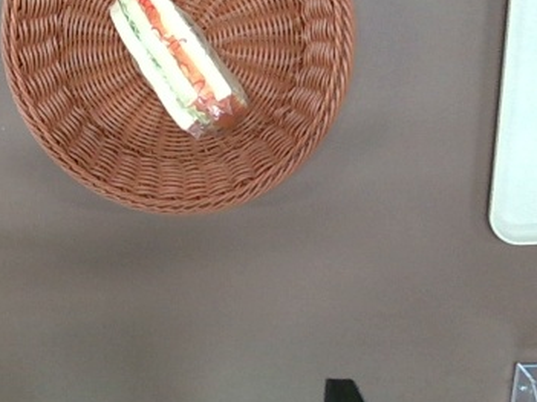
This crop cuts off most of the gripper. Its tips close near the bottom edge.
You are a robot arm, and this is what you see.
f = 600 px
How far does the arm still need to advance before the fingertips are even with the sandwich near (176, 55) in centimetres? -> About 31cm
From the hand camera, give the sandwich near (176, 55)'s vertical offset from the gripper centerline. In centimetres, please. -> Up 11cm
